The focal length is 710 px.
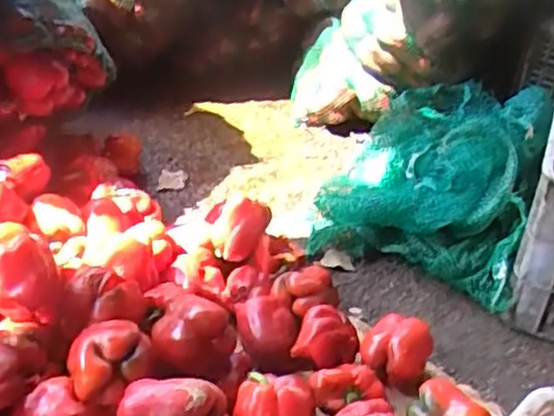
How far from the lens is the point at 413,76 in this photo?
1527 millimetres

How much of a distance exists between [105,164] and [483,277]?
0.71 meters

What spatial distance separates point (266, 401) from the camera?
32.33 inches

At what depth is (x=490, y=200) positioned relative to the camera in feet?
4.06

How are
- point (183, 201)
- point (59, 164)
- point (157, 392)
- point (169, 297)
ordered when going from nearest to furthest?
point (157, 392), point (169, 297), point (59, 164), point (183, 201)

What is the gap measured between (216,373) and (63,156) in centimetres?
58.9

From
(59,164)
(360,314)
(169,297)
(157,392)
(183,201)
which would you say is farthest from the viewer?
(183,201)

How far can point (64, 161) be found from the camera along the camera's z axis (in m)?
1.31

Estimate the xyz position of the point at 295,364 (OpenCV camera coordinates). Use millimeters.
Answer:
(26, 222, 1007)

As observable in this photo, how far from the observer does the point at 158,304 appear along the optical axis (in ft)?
3.24

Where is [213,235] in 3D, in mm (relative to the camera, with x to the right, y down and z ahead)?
(-104, 45, 1170)

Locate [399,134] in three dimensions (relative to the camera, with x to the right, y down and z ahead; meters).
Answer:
(0.253, -0.152, 1.467)

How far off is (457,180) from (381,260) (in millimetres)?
202

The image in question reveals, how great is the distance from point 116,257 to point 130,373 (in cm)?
19.8

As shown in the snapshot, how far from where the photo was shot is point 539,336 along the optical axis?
1.14 m

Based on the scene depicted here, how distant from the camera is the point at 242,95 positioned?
6.640ft

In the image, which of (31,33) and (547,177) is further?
(31,33)

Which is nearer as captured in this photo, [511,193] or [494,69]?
[511,193]

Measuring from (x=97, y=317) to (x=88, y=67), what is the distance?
547mm

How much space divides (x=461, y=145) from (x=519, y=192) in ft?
0.46

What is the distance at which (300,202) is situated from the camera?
146.9cm

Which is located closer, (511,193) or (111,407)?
(111,407)

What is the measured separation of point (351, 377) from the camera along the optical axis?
0.94 meters
